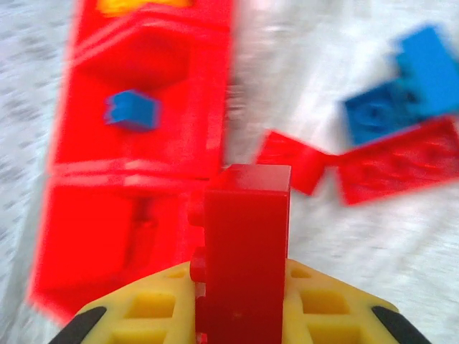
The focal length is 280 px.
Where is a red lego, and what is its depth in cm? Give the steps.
Position in the image: (418, 158)
Edges: (392, 137), (407, 191)
Size in pixels = √((407 - 392)² + (191 - 137)²) = 56 px
True size ≈ 3.0 cm
Distance from the camera = focal length · true size / size in pixels = 280 · 3.0 / 56 = 15.0 cm
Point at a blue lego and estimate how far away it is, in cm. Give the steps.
Position in the image: (133, 111)
Edges: (111, 107), (158, 113)
Size in pixels = √((158 - 111)² + (113 - 107)²) = 47 px
True size ≈ 4.8 cm
Distance from the camera = focal length · true size / size in pixels = 280 · 4.8 / 47 = 28.6 cm
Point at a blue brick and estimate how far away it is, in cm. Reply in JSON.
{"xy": [375, 112], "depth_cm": 16.0}
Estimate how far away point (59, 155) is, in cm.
27.7
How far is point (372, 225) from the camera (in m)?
0.17
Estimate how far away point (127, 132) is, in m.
0.33
